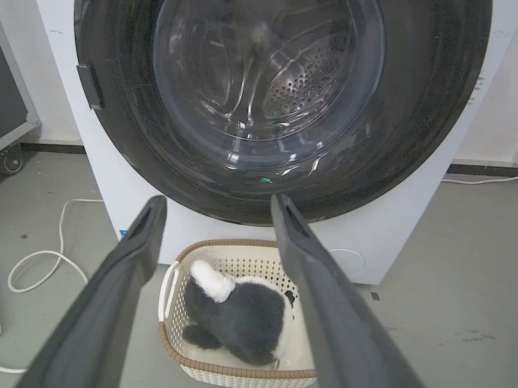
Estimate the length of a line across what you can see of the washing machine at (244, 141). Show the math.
Real span ≈ 59.3 cm
Opposite edges: (83, 141), (460, 141)
Span in the image = 460 − 83 = 377 px
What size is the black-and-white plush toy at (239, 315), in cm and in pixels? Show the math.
Real span ≈ 20.1 cm
Opposite edges: (185, 300), (288, 330)
Span in the image = √((288 − 185)² + (330 − 300)²) = 107 px
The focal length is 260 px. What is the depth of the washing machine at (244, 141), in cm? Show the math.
Depth = focal length × real span ÷ span in the image = 260 × 59.3 ÷ 377 = 40.9 cm
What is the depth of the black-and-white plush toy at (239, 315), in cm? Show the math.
Depth = focal length × real span ÷ span in the image = 260 × 20.1 ÷ 107 = 48.8 cm
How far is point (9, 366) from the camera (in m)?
0.498
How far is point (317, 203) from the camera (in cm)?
41.2
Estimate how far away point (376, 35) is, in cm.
31.9
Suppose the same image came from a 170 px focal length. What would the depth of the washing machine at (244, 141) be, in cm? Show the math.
Depth = focal length × real span ÷ span in the image = 170 × 59.3 ÷ 377 = 26.7 cm
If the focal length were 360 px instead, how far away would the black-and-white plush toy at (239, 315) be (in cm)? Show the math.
Depth = focal length × real span ÷ span in the image = 360 × 20.1 ÷ 107 = 67.6 cm
